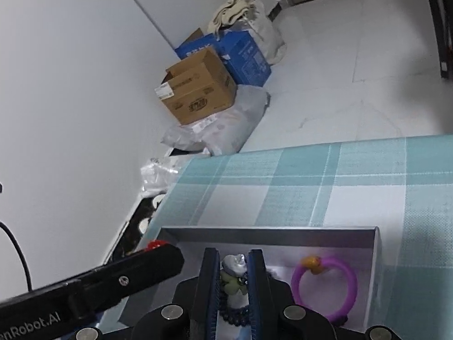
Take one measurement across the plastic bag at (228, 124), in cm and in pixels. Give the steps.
True size ≈ 40.2 cm
Edge pixels: (186, 150), (268, 100)
Size in pixels = √((268 − 186)² + (150 − 100)²) = 96 px
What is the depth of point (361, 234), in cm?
14.6
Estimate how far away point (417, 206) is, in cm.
18.8
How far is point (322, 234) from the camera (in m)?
0.161
